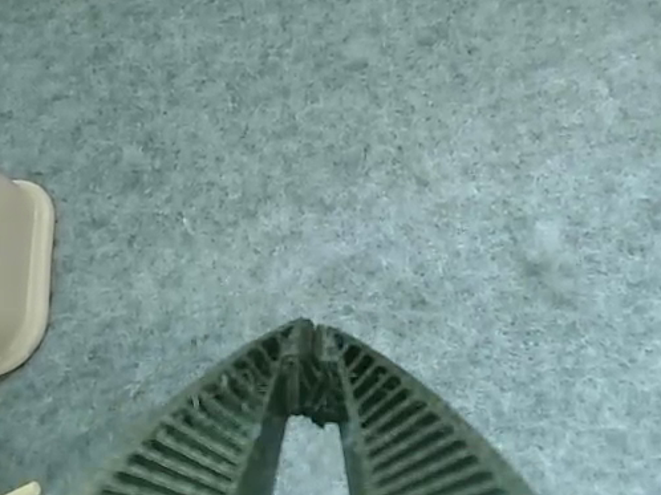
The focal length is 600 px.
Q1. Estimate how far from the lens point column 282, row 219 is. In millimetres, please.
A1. Approx. 210 mm

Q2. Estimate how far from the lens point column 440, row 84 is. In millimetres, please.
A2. Approx. 220 mm

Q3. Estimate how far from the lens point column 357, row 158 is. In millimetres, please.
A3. Approx. 214 mm

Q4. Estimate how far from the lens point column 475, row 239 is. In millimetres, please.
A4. Approx. 197 mm

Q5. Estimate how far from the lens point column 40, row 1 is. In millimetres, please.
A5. Approx. 265 mm

